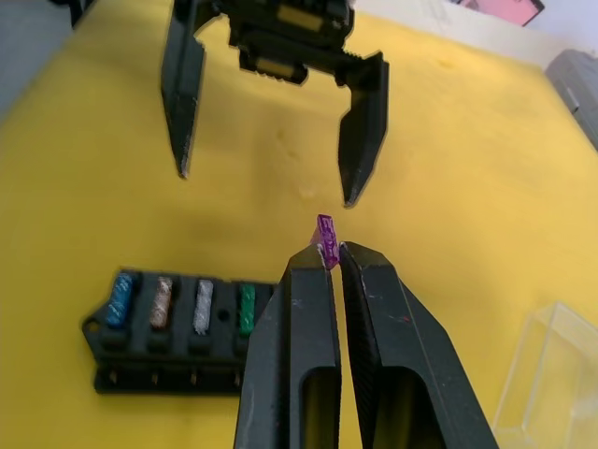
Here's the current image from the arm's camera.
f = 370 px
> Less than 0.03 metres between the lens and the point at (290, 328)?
no
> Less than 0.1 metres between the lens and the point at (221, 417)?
no
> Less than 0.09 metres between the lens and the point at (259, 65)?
no
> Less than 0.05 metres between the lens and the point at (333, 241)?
no
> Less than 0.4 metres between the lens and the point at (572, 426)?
yes
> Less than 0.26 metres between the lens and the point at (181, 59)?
yes
